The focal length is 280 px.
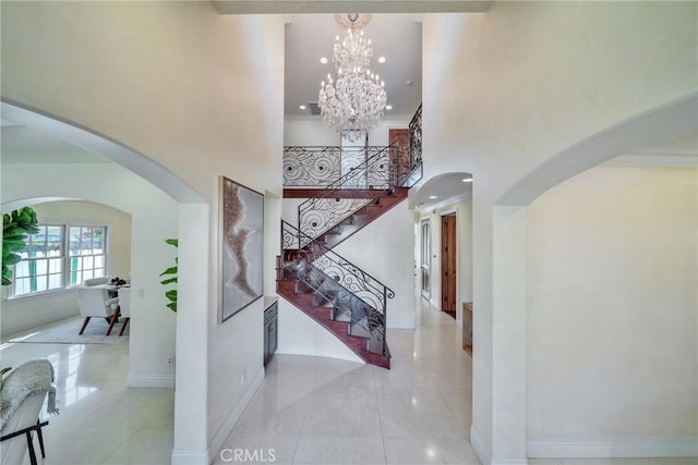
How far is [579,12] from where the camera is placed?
1399 mm

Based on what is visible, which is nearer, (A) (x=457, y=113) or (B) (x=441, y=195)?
(A) (x=457, y=113)

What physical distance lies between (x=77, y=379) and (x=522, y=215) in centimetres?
582

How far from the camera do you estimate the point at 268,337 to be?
14.5 ft

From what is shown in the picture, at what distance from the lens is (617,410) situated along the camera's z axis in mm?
2619

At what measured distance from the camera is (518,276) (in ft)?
7.61

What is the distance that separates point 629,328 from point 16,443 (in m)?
5.15

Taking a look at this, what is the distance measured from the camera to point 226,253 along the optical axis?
270cm

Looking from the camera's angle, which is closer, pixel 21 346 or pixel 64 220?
pixel 21 346

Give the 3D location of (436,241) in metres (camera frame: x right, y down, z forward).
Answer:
(2.52, 0.25, 8.17)

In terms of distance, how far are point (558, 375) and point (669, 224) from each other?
1781 mm

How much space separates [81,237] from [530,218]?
9.96 meters

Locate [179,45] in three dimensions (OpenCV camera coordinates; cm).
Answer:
(-120, -132, 200)

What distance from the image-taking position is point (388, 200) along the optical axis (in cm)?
623

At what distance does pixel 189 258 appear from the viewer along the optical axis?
2387mm

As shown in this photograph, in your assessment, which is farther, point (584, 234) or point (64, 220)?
point (64, 220)

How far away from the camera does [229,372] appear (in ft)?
9.40

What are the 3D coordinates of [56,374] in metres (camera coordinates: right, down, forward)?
(-4.19, 2.03, 4.07)

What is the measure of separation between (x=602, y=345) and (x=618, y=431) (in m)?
0.78

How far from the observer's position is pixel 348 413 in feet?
10.5

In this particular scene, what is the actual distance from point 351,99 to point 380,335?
3912mm

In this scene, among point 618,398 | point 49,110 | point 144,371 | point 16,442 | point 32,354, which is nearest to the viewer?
point 49,110

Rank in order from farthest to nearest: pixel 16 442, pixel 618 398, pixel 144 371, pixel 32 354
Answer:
pixel 32 354 > pixel 144 371 > pixel 618 398 > pixel 16 442
